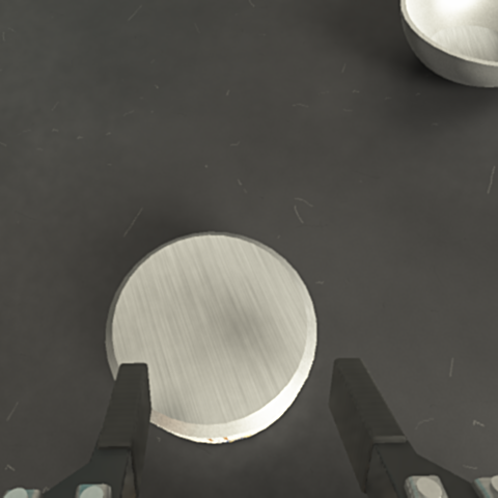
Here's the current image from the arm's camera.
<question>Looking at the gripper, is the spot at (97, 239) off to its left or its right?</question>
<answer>Left.</answer>
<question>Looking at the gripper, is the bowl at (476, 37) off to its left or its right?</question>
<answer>Right.</answer>
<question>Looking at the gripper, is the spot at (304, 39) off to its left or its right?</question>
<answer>Right.</answer>
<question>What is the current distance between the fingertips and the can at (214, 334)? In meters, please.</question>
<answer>approx 0.035 m</answer>
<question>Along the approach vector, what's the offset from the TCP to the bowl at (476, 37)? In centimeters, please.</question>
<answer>19.9 cm ahead.</answer>
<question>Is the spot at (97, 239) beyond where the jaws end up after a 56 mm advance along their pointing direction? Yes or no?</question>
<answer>yes</answer>
